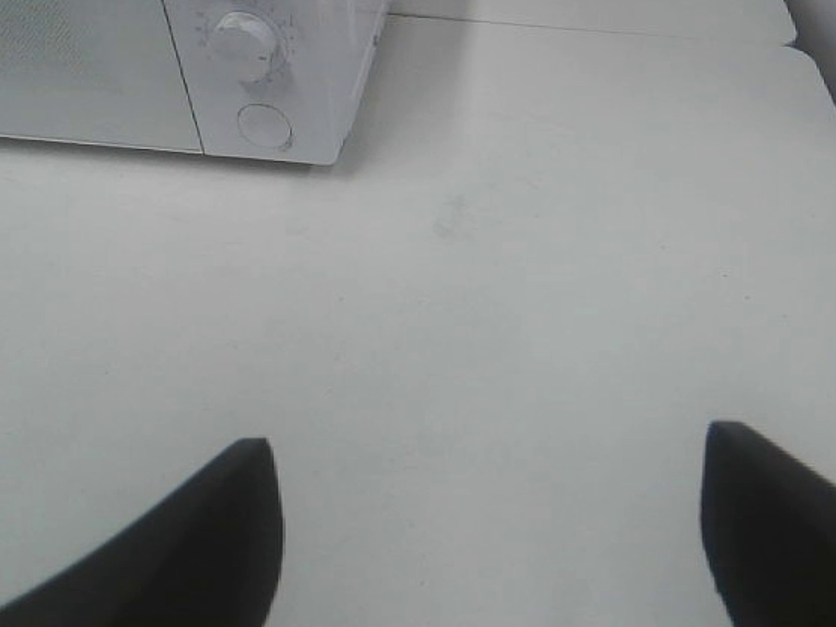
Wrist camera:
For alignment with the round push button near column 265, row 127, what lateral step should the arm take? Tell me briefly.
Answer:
My estimate is 13.3 centimetres left.
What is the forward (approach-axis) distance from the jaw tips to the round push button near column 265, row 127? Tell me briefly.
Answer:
40.6 centimetres more.
